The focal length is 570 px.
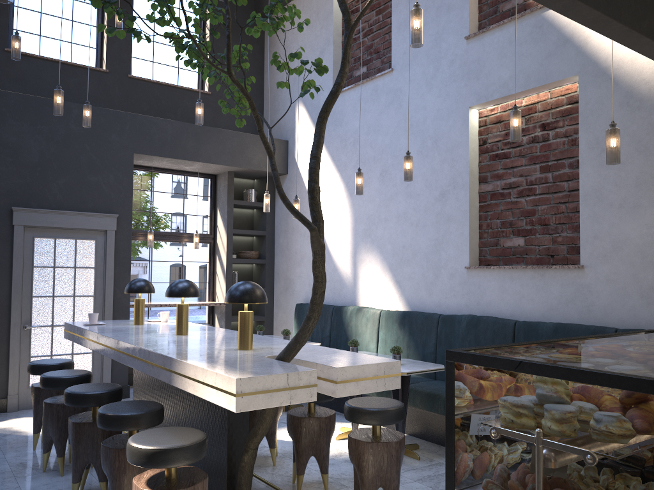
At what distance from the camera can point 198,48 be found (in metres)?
2.63

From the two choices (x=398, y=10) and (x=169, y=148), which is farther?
(x=169, y=148)

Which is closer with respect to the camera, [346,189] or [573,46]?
[573,46]

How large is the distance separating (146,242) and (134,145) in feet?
4.73

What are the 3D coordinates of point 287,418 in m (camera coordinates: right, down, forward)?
(-0.28, 1.18, 3.98)

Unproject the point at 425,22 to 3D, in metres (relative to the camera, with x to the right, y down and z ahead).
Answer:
(1.07, -2.48, 6.16)

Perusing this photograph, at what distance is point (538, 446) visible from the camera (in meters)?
1.34

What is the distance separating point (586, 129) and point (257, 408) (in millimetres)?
3633

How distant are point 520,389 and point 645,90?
380 centimetres

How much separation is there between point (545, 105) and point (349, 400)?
3.31m

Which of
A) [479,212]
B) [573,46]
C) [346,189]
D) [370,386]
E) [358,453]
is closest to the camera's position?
[370,386]

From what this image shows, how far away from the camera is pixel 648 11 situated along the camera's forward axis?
2356 mm

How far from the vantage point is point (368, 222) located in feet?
22.4

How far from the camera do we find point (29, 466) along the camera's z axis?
14.4 feet

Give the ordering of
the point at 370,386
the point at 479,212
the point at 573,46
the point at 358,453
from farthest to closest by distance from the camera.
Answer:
1. the point at 479,212
2. the point at 573,46
3. the point at 358,453
4. the point at 370,386

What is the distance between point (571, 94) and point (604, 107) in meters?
0.45

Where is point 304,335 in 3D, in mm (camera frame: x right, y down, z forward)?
(-113, 440, 2912)

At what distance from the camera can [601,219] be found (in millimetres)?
4503

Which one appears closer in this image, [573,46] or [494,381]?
[494,381]

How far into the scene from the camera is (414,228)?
6.18 m

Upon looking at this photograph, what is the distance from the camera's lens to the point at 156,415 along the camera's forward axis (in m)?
3.22

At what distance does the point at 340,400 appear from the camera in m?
6.24

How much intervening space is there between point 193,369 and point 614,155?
276 cm
